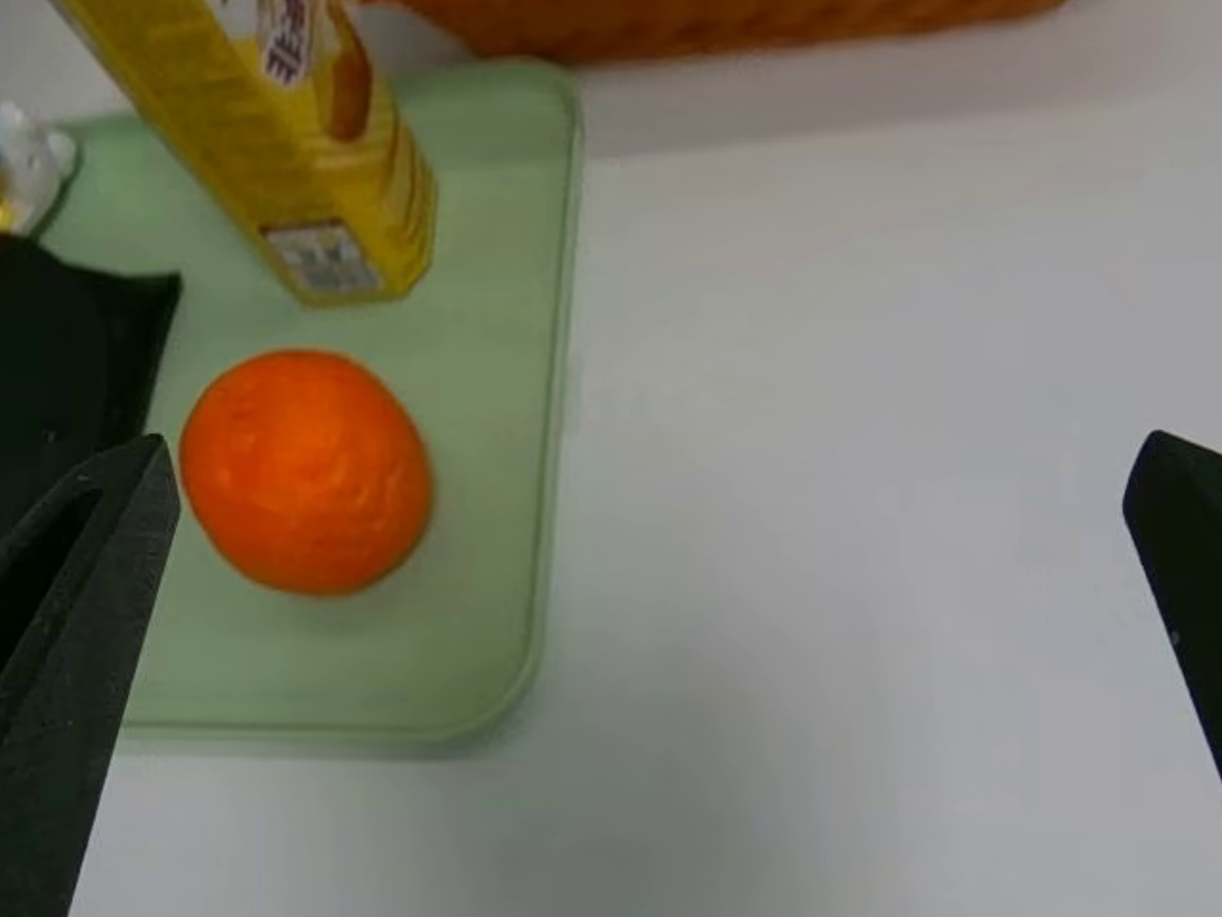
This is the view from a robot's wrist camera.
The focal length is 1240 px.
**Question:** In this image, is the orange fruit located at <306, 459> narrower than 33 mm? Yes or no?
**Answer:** no

